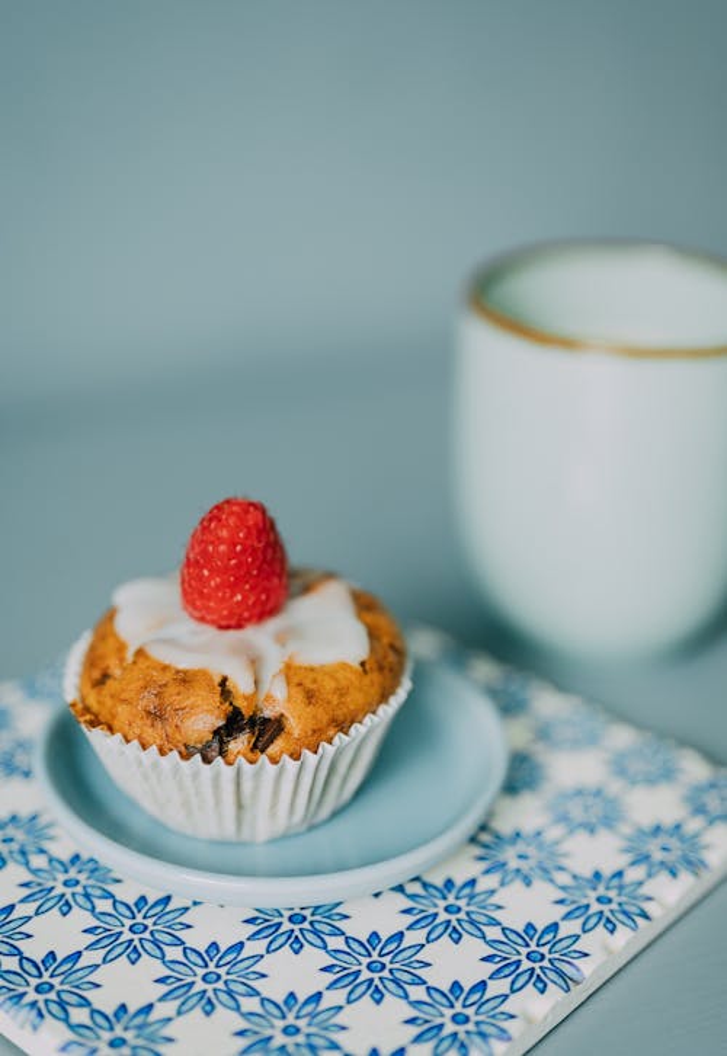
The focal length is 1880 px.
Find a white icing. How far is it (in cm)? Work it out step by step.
Position in the image: (247, 646)
Endpoints: (117, 626), (367, 643)
Apparent span = √((367 - 117)² + (643 - 626)²) = 251 px
Physical span ≈ 5.3 cm
Depth = focal length × physical span / apparent span = 1880 × 5.3 / 251 = 39.7 cm
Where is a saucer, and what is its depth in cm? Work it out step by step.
Position in the image: (324, 857)
Endpoints: (76, 840), (503, 778)
Apparent span = √((503 - 76)² + (840 - 778)²) = 431 px
Physical span ≈ 9.3 cm
Depth = focal length × physical span / apparent span = 1880 × 9.3 / 431 = 40.6 cm
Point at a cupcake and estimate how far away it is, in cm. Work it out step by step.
Position in the image: (237, 685)
Endpoints: (71, 709), (406, 662)
Apparent span = √((406 - 71)² + (709 - 662)²) = 338 px
Physical span ≈ 7.1 cm
Depth = focal length × physical span / apparent span = 1880 × 7.1 / 338 = 39.5 cm
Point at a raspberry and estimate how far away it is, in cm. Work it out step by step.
Position in the image: (234, 566)
Endpoints: (226, 629), (244, 499)
Apparent span = √((244 - 226)² + (629 - 499)²) = 131 px
Physical span ≈ 2.7 cm
Depth = focal length × physical span / apparent span = 1880 × 2.7 / 131 = 38.7 cm
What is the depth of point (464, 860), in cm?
40.3
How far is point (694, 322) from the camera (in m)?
0.50
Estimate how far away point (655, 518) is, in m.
0.45
